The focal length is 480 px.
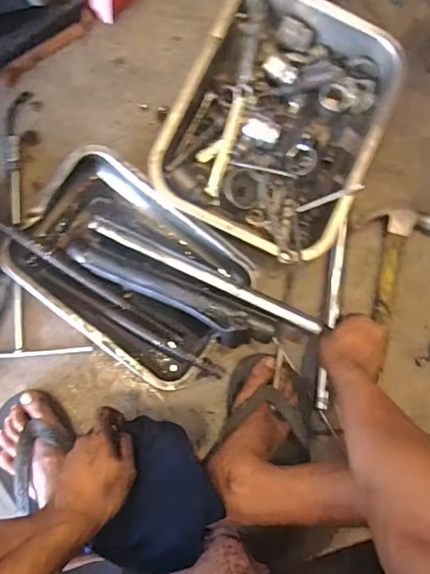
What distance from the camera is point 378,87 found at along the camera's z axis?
784 mm

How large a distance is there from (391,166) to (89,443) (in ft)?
2.012

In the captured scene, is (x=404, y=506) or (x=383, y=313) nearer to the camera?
(x=404, y=506)

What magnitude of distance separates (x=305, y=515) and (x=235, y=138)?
0.518m

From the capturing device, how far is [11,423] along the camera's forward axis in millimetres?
596

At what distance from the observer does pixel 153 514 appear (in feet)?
1.625

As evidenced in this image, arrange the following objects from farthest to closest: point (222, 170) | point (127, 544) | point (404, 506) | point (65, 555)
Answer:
point (222, 170)
point (127, 544)
point (65, 555)
point (404, 506)

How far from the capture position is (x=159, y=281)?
65.8cm

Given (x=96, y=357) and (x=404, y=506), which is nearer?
(x=404, y=506)

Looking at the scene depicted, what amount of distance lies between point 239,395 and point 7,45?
23.63 inches

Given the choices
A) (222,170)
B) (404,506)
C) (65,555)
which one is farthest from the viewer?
(222,170)

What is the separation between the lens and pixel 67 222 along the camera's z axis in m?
0.680

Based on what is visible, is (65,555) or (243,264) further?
(243,264)

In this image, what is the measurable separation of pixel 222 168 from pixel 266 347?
26.7cm

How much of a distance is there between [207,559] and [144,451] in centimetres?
17.3

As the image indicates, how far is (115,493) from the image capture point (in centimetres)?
45.3

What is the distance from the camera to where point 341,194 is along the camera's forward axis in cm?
68.0

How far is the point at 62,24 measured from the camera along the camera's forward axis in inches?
29.43

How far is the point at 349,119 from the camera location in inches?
30.56

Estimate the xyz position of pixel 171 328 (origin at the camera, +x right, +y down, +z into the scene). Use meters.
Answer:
(-0.063, 0.061, 0.680)

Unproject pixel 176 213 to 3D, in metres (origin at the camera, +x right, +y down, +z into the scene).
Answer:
(-0.055, -0.098, 0.671)

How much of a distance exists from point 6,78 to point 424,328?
2.376 feet

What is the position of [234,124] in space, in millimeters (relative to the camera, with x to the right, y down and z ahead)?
(26, -228, 725)
